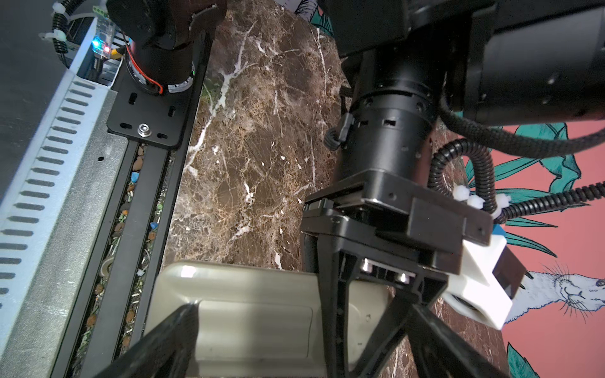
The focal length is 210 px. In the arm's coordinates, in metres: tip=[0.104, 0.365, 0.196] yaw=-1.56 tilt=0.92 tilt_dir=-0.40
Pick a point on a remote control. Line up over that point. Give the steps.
Remote control: at (255, 320)
Where the gripper would land: (284, 313)
Error right in the picture ~ -0.013 m
Error up in the picture ~ -0.003 m
Picture right, in the arm's axes = (cos(yaw), sin(yaw)) = (cos(-1.56), sin(-1.56)) = (0.011, -1.000)
Picture up, in the arm's axes = (-sin(yaw), cos(yaw)) = (1.000, 0.011)
Move = error right * picture right + error up * picture up = -0.013 * (0.011, -1.000) + (-0.003) * (1.000, 0.011) = (-0.003, 0.013) m
Target = tip + move = (0.104, 0.365) + (-0.003, 0.013) = (0.101, 0.378) m
Distance to move = sqrt((-0.003)**2 + 0.013**2) = 0.013 m
Lined up before the move (within 0.02 m)? 0.013 < 0.02, so yes
